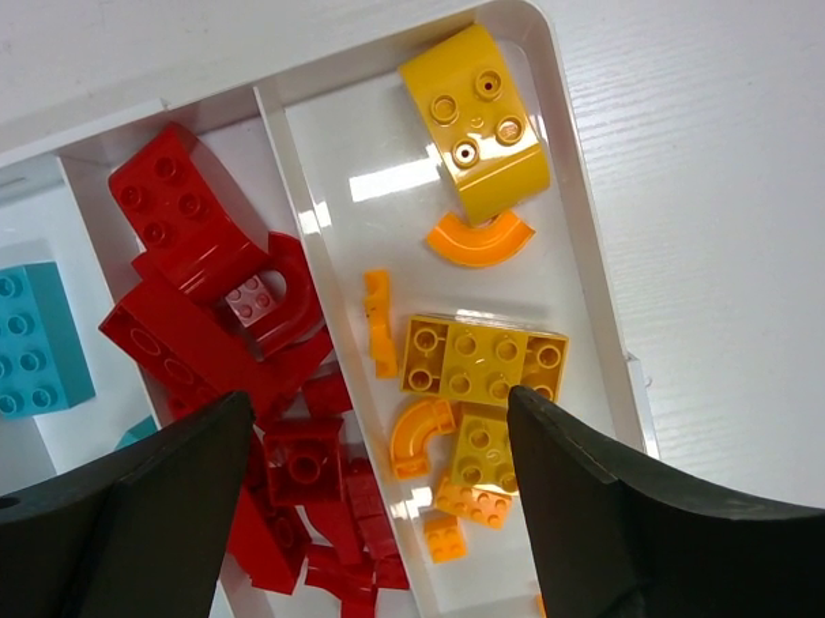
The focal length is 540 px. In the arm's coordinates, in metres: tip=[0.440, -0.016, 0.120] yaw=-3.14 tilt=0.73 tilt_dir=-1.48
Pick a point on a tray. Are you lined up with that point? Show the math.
Tray: pixel (323, 142)
Going straight down, the gripper lands at: (399, 349)
Gap right in the picture ~ -0.031 m
Gap up in the picture ~ 0.085 m
Picture right, in the arm's axes = (cos(yaw), sin(yaw)) = (cos(-3.14), sin(-3.14)) = (-1.000, -0.002)
Picture up, in the arm's axes = (-sin(yaw), cos(yaw)) = (0.002, -1.000)
Move = gap right * picture right + gap up * picture up = -0.031 * (-1.000, -0.002) + 0.085 * (0.002, -1.000) = (0.031, -0.085) m
New position = tip + move = (0.440, -0.016) + (0.031, -0.085) = (0.471, -0.101) m
Length of the move = sqrt(0.031**2 + (-0.085)**2) = 0.090 m
Lined up (within 0.02 m)? 0.090 >= 0.02, so no
